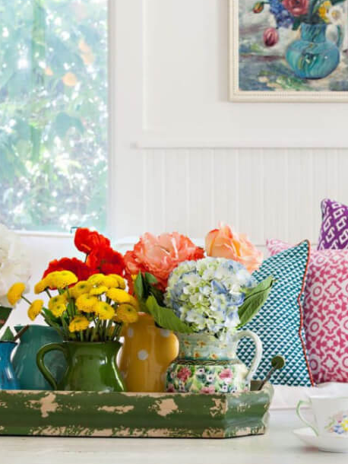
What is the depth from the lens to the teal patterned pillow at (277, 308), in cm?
240.8
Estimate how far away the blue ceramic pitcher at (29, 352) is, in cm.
160.7
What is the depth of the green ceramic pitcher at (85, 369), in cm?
152.1
